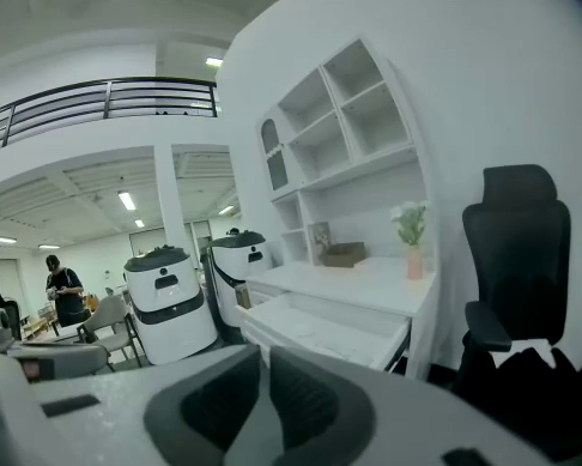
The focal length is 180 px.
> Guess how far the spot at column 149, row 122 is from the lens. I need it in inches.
63.5 in
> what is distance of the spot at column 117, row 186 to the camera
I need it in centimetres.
239.8 cm
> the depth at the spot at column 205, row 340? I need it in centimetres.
115.4 cm
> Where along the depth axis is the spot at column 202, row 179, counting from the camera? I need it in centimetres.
342.3 cm
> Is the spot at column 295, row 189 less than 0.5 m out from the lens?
no
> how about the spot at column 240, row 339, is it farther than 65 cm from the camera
yes
